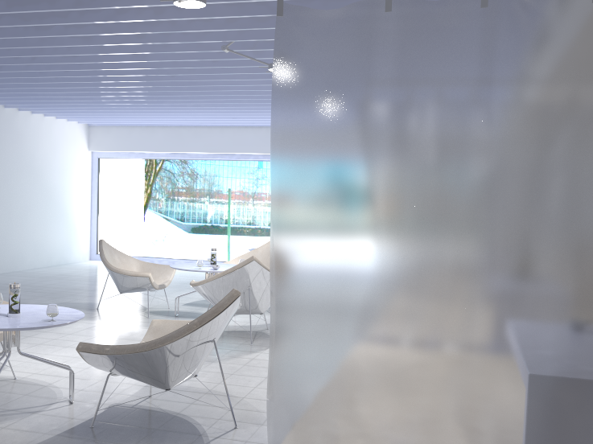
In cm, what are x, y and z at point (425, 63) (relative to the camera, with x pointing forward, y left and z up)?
(219, -38, 48)

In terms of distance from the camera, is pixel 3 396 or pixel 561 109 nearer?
pixel 561 109

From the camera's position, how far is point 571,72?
2.06 m

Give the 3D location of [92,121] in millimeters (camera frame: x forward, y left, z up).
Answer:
(12328, 3570, 1751)

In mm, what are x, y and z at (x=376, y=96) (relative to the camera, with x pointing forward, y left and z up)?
(2218, -242, 383)

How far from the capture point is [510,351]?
84.5 inches

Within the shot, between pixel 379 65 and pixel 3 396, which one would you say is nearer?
pixel 379 65

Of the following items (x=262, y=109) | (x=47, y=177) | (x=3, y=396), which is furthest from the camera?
(x=47, y=177)

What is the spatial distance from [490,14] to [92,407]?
3103 mm

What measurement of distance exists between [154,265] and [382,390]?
597 cm

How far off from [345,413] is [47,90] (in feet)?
24.5

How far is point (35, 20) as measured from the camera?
5128 millimetres

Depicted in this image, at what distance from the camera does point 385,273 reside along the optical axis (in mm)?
2199

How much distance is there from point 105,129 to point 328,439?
11284 millimetres

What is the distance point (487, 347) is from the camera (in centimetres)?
216

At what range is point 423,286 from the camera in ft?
7.14

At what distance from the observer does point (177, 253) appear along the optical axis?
1434cm

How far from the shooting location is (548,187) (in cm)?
208

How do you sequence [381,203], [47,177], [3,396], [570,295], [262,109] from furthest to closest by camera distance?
1. [47,177]
2. [262,109]
3. [3,396]
4. [381,203]
5. [570,295]

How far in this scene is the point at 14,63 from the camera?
675 centimetres

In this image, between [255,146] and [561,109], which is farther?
[255,146]

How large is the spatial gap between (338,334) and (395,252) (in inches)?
12.5

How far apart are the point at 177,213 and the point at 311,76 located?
1234cm
